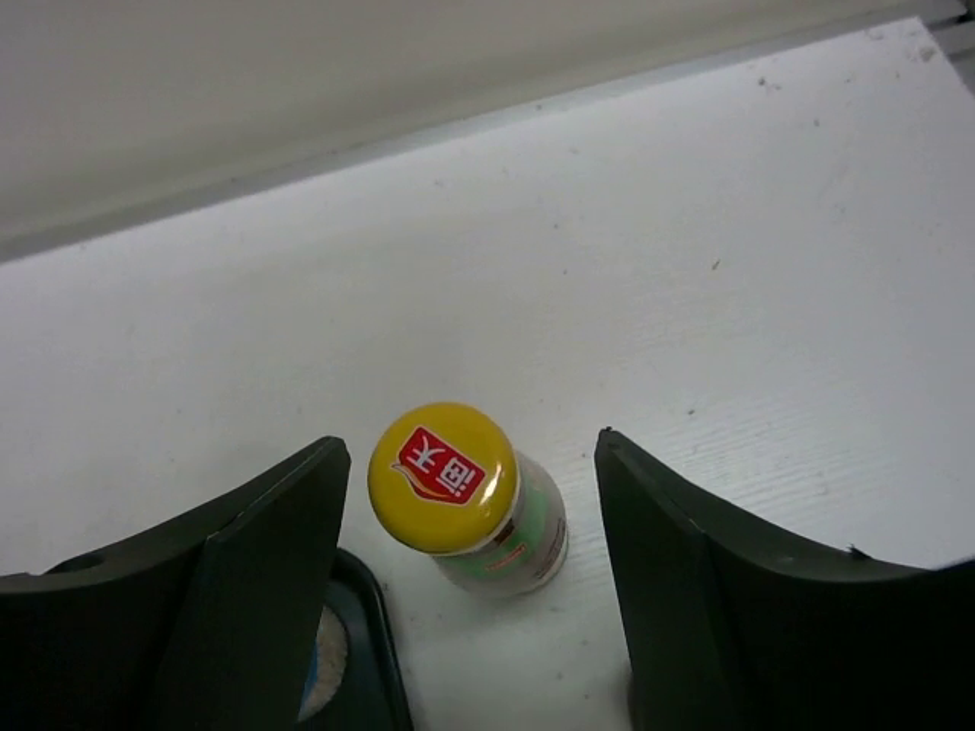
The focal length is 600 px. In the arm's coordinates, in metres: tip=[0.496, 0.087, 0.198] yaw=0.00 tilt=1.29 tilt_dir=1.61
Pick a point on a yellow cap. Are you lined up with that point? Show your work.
Yellow cap: pixel (442, 465)
Going straight down, the gripper lands at: (470, 448)
Error right in the image ≈ -0.002 m
Error up in the image ≈ -0.009 m
Image right, in the arm's axes = (cos(yaw), sin(yaw)) = (cos(0.00), sin(0.00)) = (1.000, 0.000)
Image up, in the arm's axes = (-sin(yaw), cos(yaw)) = (0.000, 1.000)
Move = error right × image right + error up × image up = -0.002 × (1.000, 0.000) + (-0.009) × (0.000, 1.000) = (-0.002, -0.009) m
Goal = tip + move = (0.496, 0.087) + (-0.002, -0.009) = (0.494, 0.078) m
Distance to move = √((-0.002)² + (-0.009)²) = 0.009 m
Lined up (within 0.02 m)? 0.009 < 0.02, so yes
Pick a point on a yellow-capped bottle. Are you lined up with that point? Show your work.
Yellow-capped bottle: pixel (454, 494)
Going straight down, the gripper lands at: (470, 448)
Error right in the image ≈ 0.000 m
Error up in the image ≈ -0.015 m
Image right, in the arm's axes = (cos(yaw), sin(yaw)) = (cos(0.00), sin(0.00)) = (1.000, 0.000)
Image up, in the arm's axes = (-sin(yaw), cos(yaw)) = (0.000, 1.000)
Move = error right × image right + error up × image up = 0.000 × (1.000, 0.000) + (-0.015) × (0.000, 1.000) = (0.000, -0.015) m
Goal = tip + move = (0.496, 0.087) + (0.000, -0.015) = (0.496, 0.072) m
Distance to move = √(0.000² + (-0.015)²) = 0.015 m
Lined up (within 0.02 m)? 0.015 < 0.02, so yes
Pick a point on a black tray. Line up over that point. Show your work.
Black tray: pixel (370, 696)
Going straight down, the gripper lands at: (470, 448)
Error right in the image ≈ -0.079 m
Error up in the image ≈ -0.070 m
Image right, in the arm's axes = (cos(yaw), sin(yaw)) = (cos(0.00), sin(0.00)) = (1.000, 0.000)
Image up, in the arm's axes = (-sin(yaw), cos(yaw)) = (0.000, 1.000)
Move = error right × image right + error up × image up = -0.079 × (1.000, 0.000) + (-0.070) × (0.000, 1.000) = (-0.079, -0.070) m
Goal = tip + move = (0.496, 0.087) + (-0.079, -0.070) = (0.417, 0.017) m
Distance to move = √((-0.079)² + (-0.070)²) = 0.106 m
Lined up before the move (within 0.02 m)? 0.106 ≥ 0.02, so no
